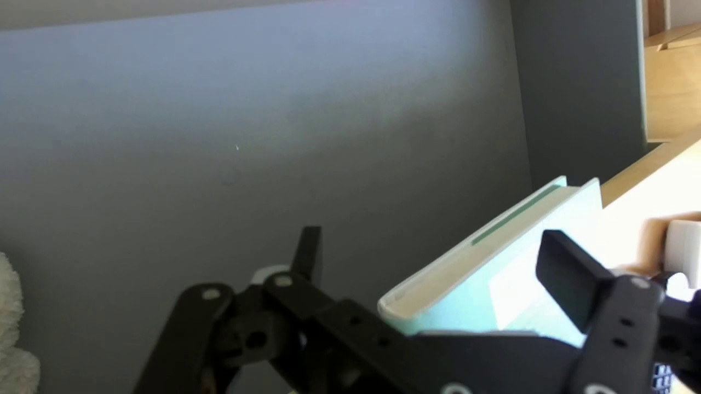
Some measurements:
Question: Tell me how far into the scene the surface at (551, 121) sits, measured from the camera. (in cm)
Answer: 57.4cm.

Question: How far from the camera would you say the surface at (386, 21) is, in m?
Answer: 0.454m.

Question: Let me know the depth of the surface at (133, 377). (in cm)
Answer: 34.4cm.

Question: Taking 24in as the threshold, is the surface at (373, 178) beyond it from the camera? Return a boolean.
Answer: False

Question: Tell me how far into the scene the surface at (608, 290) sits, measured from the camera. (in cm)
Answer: 11.3cm.

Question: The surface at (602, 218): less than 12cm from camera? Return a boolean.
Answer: False

